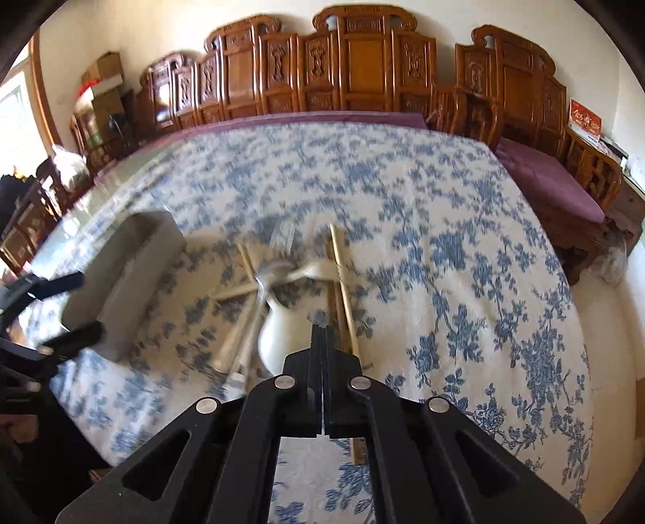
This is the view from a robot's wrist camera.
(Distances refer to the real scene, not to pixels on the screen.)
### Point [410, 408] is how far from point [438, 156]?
Approximately 507 millimetres

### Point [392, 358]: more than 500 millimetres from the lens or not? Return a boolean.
False

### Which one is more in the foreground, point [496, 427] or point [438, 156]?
Point [496, 427]

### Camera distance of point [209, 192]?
Approximately 403 millimetres

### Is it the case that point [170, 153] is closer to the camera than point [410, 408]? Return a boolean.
False

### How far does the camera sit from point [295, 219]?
Approximately 322 millimetres

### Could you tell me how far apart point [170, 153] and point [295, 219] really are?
Approximately 632 millimetres

